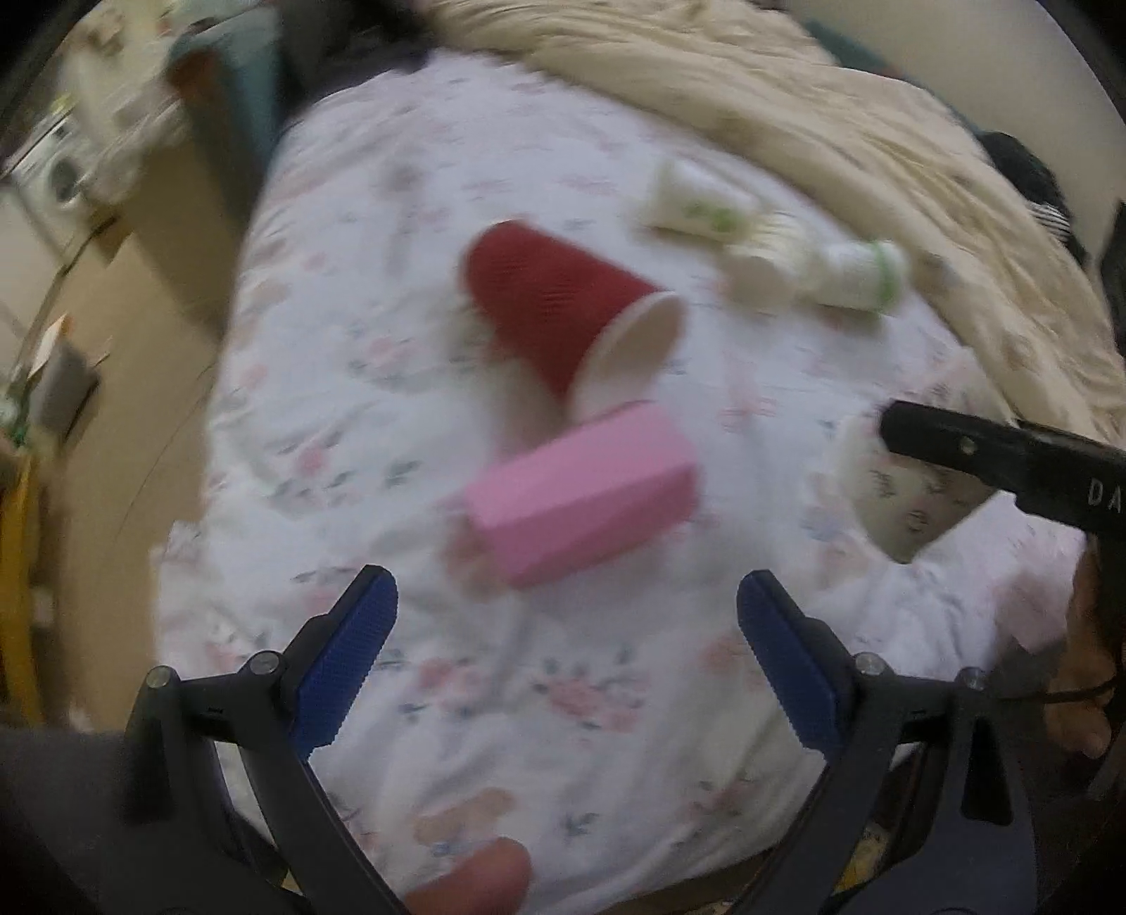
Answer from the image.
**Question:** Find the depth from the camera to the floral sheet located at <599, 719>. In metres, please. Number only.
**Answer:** 0.177

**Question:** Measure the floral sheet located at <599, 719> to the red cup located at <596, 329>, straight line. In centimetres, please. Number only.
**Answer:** 18.1

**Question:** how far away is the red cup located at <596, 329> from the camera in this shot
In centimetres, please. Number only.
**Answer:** 18.6

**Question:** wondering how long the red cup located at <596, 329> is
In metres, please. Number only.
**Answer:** 0.127

